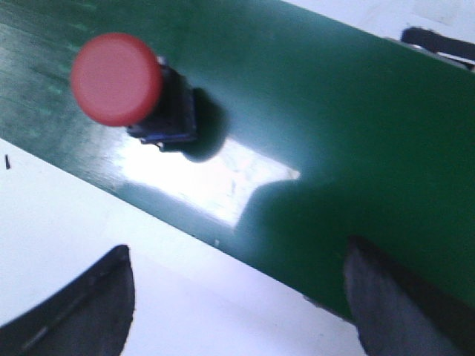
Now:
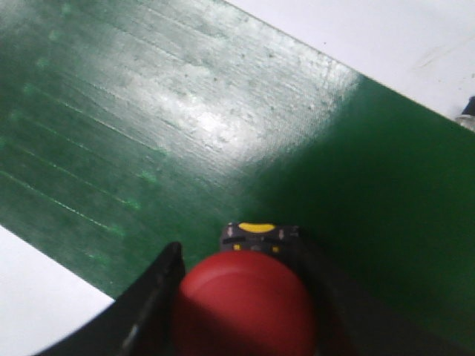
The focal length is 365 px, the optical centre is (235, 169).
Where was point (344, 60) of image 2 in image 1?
hidden
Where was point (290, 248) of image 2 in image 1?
on the gripper
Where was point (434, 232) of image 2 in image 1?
[380, 124]
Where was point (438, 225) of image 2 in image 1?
[382, 119]
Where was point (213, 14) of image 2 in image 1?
out of view
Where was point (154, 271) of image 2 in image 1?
on the gripper
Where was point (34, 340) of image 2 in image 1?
hidden
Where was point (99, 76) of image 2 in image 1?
hidden
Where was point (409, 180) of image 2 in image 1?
[356, 87]
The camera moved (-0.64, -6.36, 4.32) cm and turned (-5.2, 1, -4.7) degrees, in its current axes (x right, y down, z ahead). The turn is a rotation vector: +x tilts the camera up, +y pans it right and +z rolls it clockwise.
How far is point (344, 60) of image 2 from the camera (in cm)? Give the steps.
In image 1: hidden, so can't triangulate
Estimated depth ≈ 23.1 cm
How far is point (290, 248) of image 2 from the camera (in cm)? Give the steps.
In image 1: it moves with the camera, so can't triangulate
Estimated depth ≈ 10.9 cm
